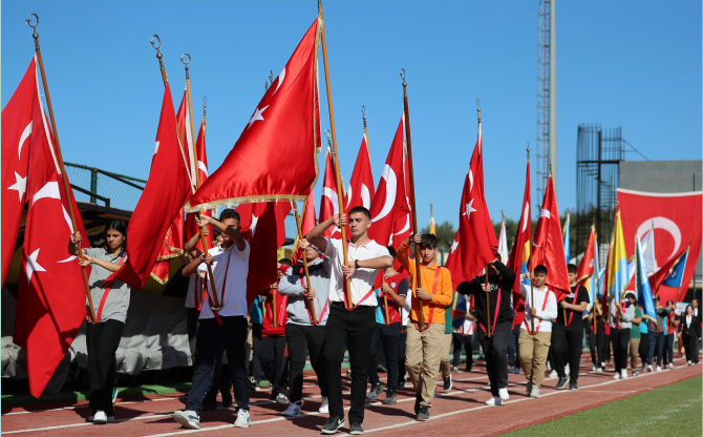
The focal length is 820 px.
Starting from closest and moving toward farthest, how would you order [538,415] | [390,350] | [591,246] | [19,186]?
[19,186]
[538,415]
[390,350]
[591,246]

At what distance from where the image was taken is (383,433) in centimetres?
855

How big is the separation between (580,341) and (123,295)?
28.4 feet

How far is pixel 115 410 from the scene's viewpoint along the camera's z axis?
34.2 ft

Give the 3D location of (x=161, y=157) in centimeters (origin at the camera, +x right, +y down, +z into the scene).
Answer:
(-205, -66, 887)

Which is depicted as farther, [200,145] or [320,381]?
[200,145]

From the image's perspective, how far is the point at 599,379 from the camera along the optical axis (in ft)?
58.9

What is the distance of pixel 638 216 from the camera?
3691 centimetres

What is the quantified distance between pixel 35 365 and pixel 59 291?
2.66ft

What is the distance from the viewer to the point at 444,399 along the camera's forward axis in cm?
1264

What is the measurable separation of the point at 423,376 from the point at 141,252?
142 inches

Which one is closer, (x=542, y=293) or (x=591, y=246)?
(x=542, y=293)

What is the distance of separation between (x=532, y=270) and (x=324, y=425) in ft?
21.5

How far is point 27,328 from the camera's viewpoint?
29.0ft

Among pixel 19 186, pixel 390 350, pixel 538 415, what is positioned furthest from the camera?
pixel 390 350

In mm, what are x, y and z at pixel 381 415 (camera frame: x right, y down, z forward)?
(374, 2458, 10289)

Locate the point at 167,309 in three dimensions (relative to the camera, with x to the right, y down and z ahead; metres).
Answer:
(-3.33, 1.64, 14.91)

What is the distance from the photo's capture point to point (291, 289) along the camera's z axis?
10.4m

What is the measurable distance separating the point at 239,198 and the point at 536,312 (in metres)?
7.00

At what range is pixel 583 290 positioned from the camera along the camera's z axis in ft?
50.3

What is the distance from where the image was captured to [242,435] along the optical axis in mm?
8211

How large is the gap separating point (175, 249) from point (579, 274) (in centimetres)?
1583

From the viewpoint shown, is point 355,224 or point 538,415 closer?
point 355,224
